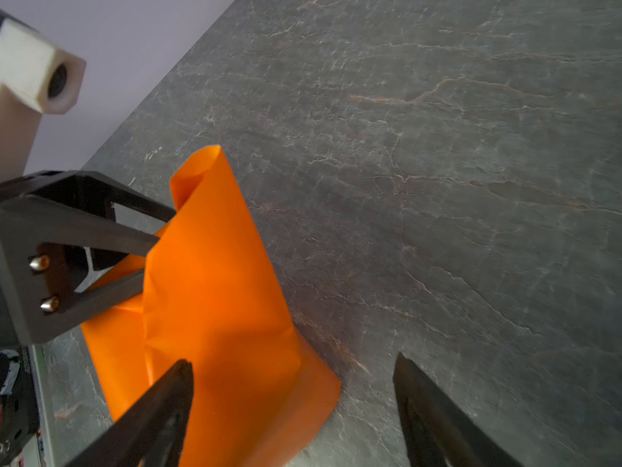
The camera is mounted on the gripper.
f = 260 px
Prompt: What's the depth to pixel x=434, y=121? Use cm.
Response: 28 centimetres

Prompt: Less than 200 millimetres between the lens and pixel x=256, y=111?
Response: nope

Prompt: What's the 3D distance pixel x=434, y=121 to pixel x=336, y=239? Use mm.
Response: 154 millimetres

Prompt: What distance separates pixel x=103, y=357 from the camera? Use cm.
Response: 13 centimetres

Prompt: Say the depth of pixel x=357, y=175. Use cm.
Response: 28 centimetres

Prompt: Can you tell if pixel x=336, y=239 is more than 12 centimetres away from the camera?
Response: yep

